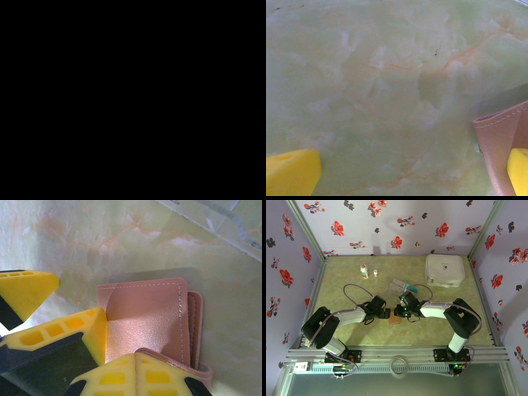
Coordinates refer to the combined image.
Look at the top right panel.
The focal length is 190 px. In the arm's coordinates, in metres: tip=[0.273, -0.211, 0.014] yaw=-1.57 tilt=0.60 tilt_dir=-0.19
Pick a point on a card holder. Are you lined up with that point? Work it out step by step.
Card holder: at (527, 125)
Going straight down, the gripper lands at: (411, 144)
Gap right in the image ≈ 0.056 m
Gap up in the image ≈ 0.011 m
Image right, in the arm's axes = (cos(yaw), sin(yaw)) = (cos(-1.57), sin(-1.57)) = (0.001, -1.000)
Image up, in the arm's axes = (-sin(yaw), cos(yaw)) = (1.000, 0.001)
Move = gap right × image right + gap up × image up = 0.056 × (0.001, -1.000) + 0.011 × (1.000, 0.001) = (0.011, -0.056) m
Target = tip + move = (0.273, -0.211) + (0.011, -0.056) = (0.284, -0.267) m
Distance to move = √(0.011² + (-0.056)²) = 0.057 m
Lined up (within 0.02 m)? 0.057 ≥ 0.02, so no
